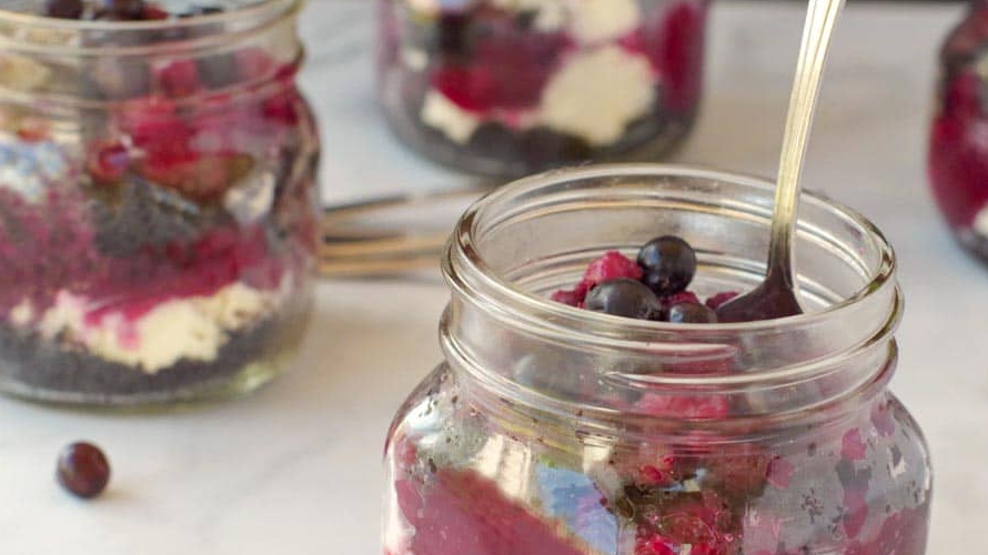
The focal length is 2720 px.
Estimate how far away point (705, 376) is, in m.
0.446
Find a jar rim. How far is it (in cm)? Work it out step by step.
Position in the image: (551, 310)
Edge pixels: (446, 246), (895, 266)
Apparent span = sqrt((895 - 446)^2 + (266 - 246)^2) = 449 px
Real span ≈ 7.7 cm
Depth = focal length * real span / apparent span = 2720 * 7.7 / 449 = 46.6 cm
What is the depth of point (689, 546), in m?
0.447
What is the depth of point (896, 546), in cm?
47.1
